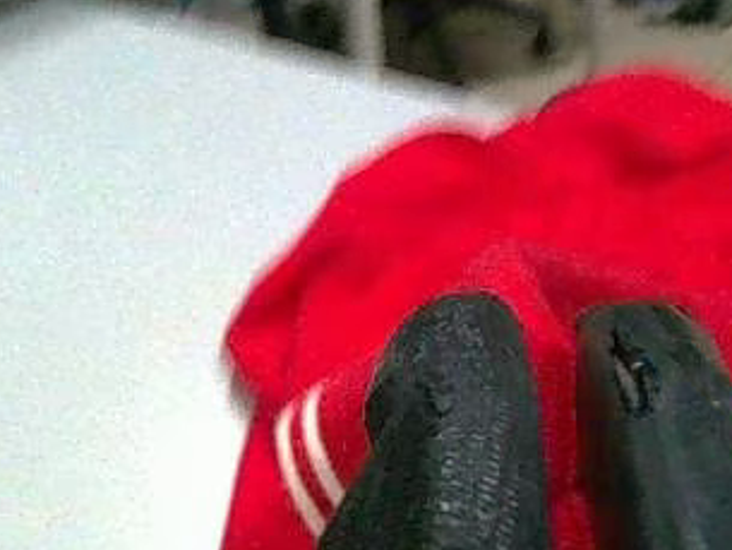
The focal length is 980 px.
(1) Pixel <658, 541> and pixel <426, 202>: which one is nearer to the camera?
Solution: pixel <658, 541>
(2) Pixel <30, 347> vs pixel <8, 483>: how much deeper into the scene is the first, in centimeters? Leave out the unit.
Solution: 5.1
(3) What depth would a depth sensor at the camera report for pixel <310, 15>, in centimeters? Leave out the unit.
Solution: 95.9
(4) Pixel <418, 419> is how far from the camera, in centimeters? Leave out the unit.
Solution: 7.0
